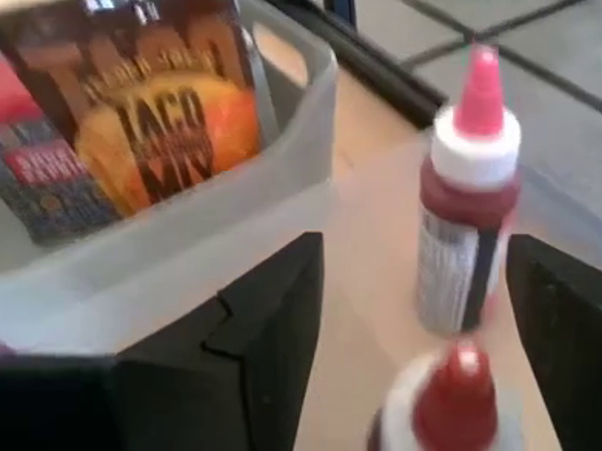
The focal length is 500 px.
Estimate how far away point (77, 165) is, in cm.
22.8
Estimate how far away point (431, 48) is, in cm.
206.4
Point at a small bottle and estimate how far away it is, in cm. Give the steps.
Pixel: (470, 179)
Opposite edges: (420, 188), (519, 191)
Apparent size = √((519 − 420)² + (191 − 188)²) = 99 px
Real size ≈ 3.2 cm
Distance = focal length × real size / apparent size = 500 × 3.2 / 99 = 16.2 cm
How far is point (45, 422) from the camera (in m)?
0.035
